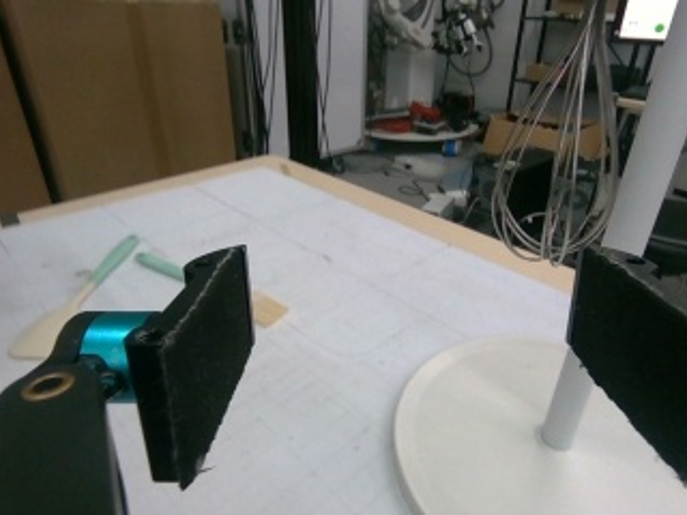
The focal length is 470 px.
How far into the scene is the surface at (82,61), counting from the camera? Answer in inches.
66.9 inches

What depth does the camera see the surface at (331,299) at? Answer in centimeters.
45.1 centimeters

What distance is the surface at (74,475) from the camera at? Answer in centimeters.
4.9 centimeters

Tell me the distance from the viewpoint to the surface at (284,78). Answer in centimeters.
158.8 centimeters

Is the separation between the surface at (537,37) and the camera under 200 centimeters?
Nope

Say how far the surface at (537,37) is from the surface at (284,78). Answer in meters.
2.281 meters

